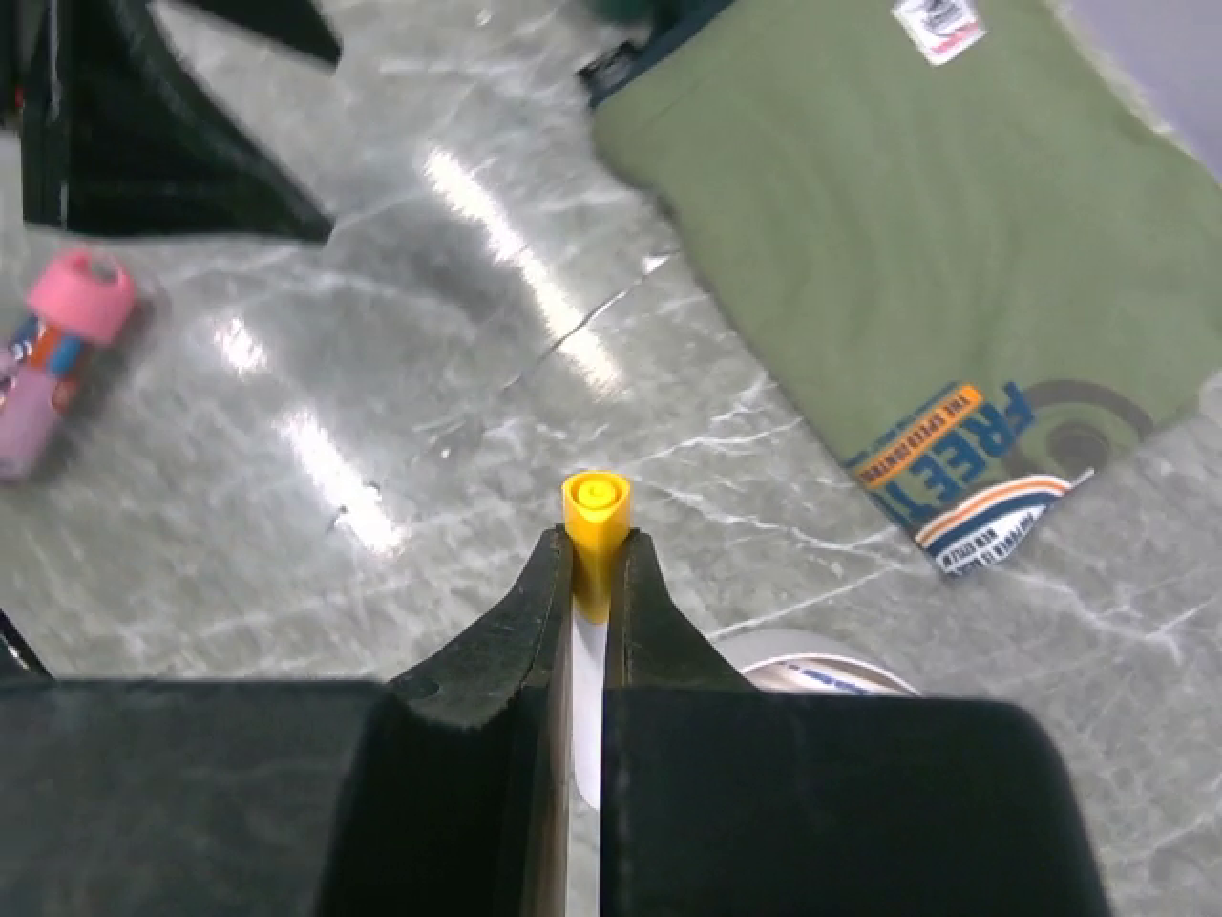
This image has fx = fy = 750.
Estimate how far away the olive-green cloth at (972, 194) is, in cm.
43.6
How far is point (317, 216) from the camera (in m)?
0.260
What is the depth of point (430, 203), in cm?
43.4
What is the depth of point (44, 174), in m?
0.205
